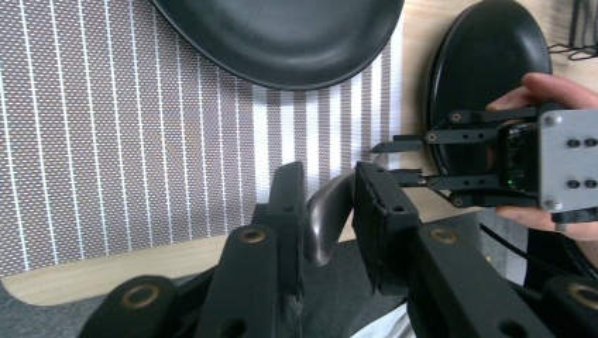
Q: Which is nearer to the camera, would you say: point (124, 290) or point (13, 164)?
A: point (124, 290)
Q: Which is nearer in depth, point (99, 204) or point (381, 303)?
A: point (99, 204)
Q: From the camera, how far is point (540, 16), in mm?
A: around 395 mm
Q: What distance is point (74, 240) from the camera at, in mm?
A: around 186 mm
Q: How far back from the lens is point (330, 292), in mm?
A: around 378 mm
